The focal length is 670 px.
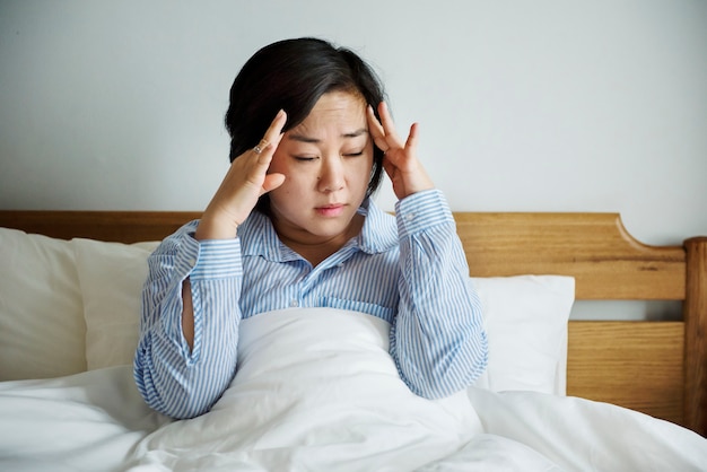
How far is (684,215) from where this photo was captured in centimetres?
159

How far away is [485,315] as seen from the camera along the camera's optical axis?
1.35m

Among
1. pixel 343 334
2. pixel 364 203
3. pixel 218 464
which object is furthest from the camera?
pixel 364 203

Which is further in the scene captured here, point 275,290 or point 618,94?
point 618,94

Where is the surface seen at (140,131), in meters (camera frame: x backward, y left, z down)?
(-1.57, 0.50, -0.25)

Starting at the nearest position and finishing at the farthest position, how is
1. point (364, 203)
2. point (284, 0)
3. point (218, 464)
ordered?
point (218, 464) < point (364, 203) < point (284, 0)

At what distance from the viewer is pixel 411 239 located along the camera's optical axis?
1.06 meters

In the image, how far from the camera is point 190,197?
159 centimetres

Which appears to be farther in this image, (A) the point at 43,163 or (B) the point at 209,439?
(A) the point at 43,163

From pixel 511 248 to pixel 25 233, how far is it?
1056 mm

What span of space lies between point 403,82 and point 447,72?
105 millimetres

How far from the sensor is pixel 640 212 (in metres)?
1.59

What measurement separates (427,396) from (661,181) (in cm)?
91

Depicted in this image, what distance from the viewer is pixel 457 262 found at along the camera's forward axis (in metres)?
1.09

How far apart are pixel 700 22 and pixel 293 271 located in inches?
44.7

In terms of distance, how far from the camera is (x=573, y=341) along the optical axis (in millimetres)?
1506

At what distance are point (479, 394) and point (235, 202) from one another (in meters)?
0.51

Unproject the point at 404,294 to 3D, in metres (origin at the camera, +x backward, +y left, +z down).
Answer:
(-1.07, -0.08, 0.09)

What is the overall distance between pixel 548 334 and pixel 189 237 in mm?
764

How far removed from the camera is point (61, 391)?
1040 millimetres

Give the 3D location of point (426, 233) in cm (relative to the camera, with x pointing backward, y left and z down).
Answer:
(-106, -12, 0)

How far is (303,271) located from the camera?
3.76 ft
